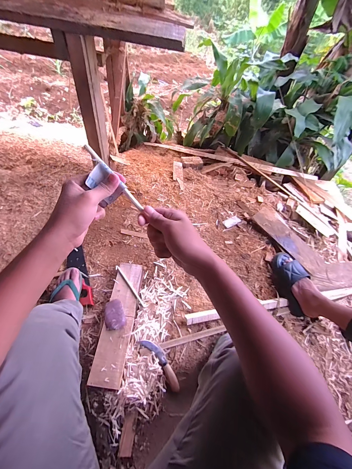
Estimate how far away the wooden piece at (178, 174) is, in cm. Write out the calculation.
Endpoints: (179, 161), (180, 190)
True span ≈ 16.8 cm
Span in pixels = √((180 - 179)² + (190 - 161)²) = 29 px
Focal length ≈ 220 px
Distance = focal length · true span / span in pixels = 220 · 16.8 / 29 = 127.4 cm
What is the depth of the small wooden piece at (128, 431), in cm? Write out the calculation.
Endpoints: (132, 410), (124, 458)
True span ≈ 13.8 cm
Span in pixels = √((132 - 124)² + (458 - 410)²) = 49 px
Distance = focal length · true span / span in pixels = 220 · 13.8 / 49 = 62.0 cm
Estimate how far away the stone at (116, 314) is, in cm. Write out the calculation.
Endpoints: (115, 299), (115, 330)
True span ≈ 10.7 cm
Span in pixels = 330 - 299 = 31 px
Distance = focal length · true span / span in pixels = 220 · 10.7 / 31 = 75.9 cm
